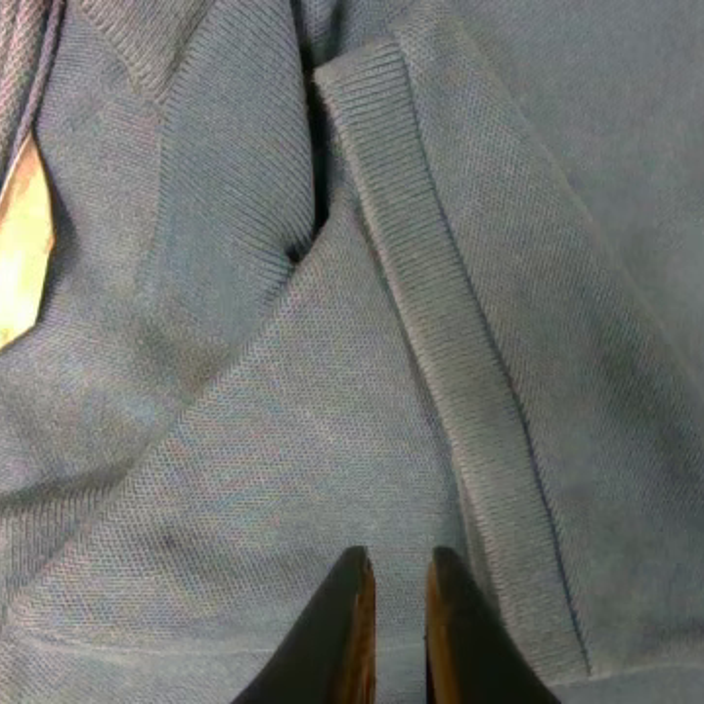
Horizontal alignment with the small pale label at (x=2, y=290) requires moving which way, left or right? left
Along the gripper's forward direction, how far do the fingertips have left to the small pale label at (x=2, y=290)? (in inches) about 2.2 in
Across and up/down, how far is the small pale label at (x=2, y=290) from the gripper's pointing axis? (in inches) left 3.4 in, then up 1.0 in
